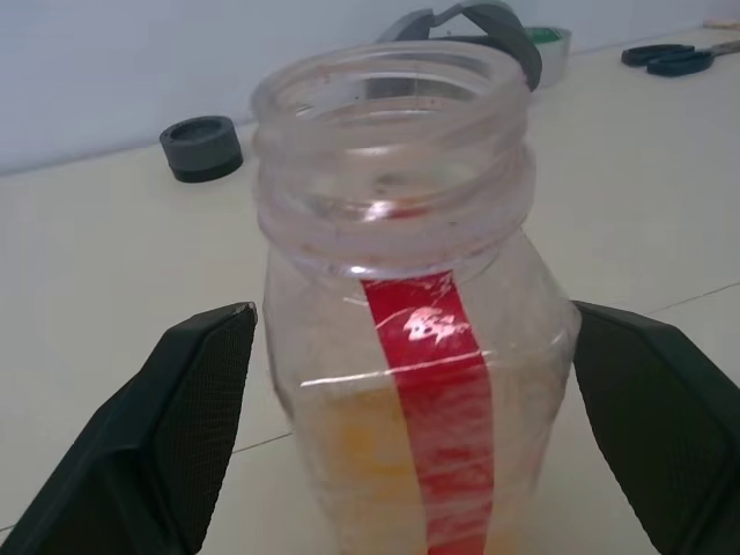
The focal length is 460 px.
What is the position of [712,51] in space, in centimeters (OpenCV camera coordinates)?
(34.9, -23.0, 45.5)

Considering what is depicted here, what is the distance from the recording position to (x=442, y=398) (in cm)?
7.1

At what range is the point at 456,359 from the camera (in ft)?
0.23

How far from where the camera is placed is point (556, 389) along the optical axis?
3.42 inches

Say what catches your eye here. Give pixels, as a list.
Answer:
- bottle [405,348]

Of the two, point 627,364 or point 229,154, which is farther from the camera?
point 229,154

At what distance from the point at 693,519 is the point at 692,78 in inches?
18.88

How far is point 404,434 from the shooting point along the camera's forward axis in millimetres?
74

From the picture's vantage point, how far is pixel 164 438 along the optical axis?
0.06 meters

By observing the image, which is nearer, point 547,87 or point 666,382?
point 666,382

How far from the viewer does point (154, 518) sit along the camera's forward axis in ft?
0.20

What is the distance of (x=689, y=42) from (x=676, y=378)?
2.002ft

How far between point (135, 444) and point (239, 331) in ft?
0.11

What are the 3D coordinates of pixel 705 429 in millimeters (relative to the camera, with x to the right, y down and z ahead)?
(45, 20, 60)

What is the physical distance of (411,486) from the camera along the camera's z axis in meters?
0.08

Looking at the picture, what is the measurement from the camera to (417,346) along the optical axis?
0.07 m

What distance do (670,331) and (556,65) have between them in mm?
438

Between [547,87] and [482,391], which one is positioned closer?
[482,391]
